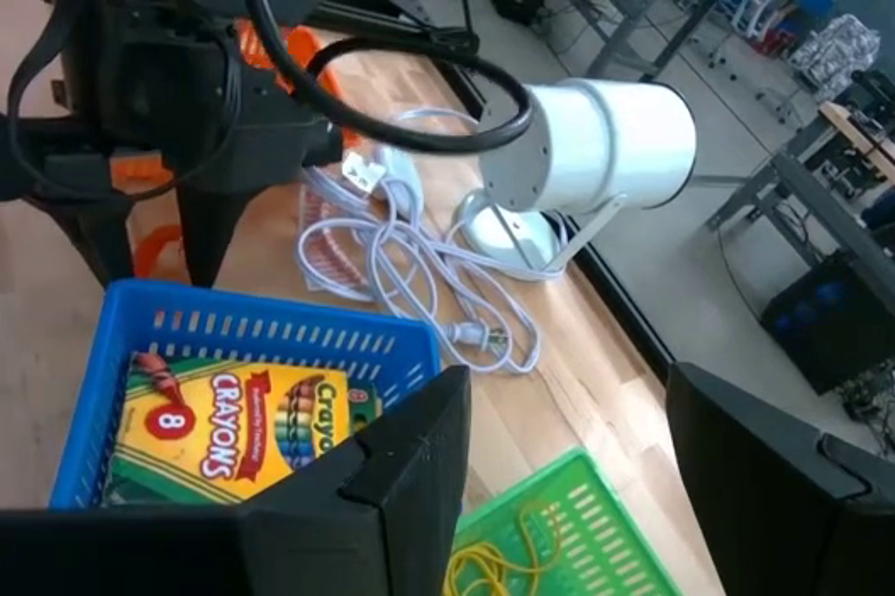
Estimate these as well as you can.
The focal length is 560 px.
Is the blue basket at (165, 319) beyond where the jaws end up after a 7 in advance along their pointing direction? No
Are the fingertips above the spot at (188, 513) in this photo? Yes
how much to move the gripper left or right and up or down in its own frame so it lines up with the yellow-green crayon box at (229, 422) 5.8 in left, 3.2 in down
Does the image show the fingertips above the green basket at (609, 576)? Yes
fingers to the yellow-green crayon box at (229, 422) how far 8.0 in
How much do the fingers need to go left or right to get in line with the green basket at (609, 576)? 1.3 in right
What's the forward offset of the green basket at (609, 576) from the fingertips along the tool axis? 5.8 in
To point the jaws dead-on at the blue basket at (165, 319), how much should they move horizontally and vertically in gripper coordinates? 7.0 in left, 1.6 in down
